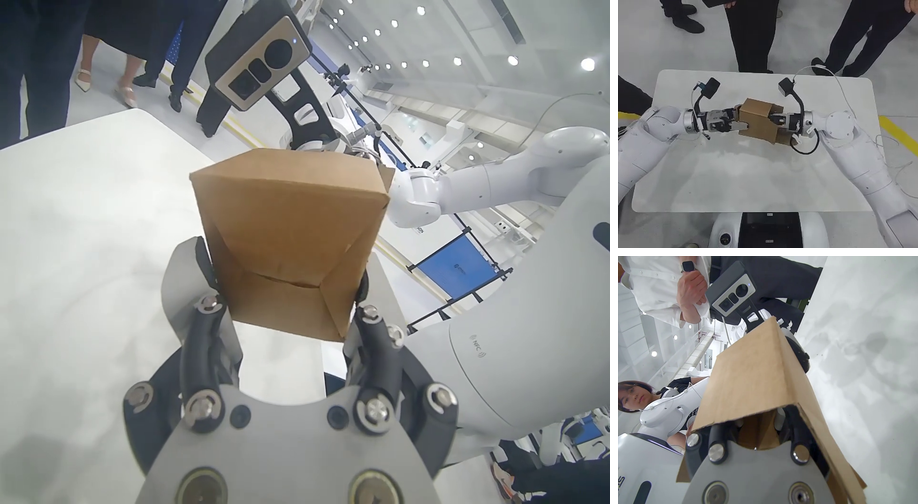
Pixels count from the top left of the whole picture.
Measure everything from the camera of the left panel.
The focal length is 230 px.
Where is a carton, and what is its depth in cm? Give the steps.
Location: (291, 224)
Opposite edges: (201, 218), (369, 255)
Apparent size = √((369 - 201)² + (255 - 218)²) = 172 px
True size ≈ 6.8 cm
Distance = focal length × true size / apparent size = 230 × 6.8 / 172 = 9.1 cm
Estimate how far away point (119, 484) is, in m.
0.172
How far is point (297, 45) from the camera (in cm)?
13.7
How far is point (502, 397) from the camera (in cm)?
31.3
